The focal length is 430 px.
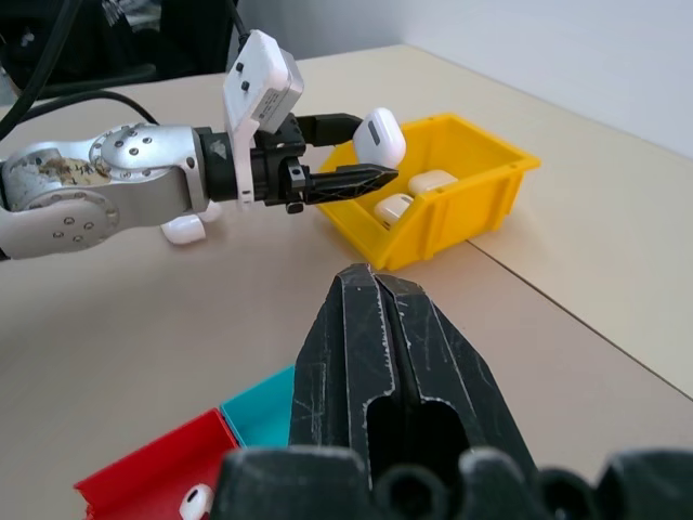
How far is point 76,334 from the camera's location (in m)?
0.306

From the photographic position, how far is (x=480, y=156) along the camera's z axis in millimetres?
392

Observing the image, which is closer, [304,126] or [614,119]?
[304,126]

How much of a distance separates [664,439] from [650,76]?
46.7cm

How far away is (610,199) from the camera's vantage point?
478 mm

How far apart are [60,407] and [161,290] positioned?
0.349ft

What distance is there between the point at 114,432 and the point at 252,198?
0.167 meters

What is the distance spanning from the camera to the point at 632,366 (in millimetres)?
307

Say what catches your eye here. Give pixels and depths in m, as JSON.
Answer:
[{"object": "case", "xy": [378, 134], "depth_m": 0.315}]

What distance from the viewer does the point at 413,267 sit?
37.5cm

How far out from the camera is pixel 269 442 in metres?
0.242

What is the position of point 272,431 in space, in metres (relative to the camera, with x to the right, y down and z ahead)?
(-0.040, 0.100, 0.246)

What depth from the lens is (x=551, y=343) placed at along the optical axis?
321 millimetres

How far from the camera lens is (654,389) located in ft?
0.962

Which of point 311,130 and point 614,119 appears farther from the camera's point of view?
point 614,119

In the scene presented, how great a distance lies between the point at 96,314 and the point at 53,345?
0.111 ft

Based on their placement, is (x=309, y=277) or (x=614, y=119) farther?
(x=614, y=119)

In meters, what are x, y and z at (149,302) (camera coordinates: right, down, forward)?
(-0.148, 0.034, 0.331)
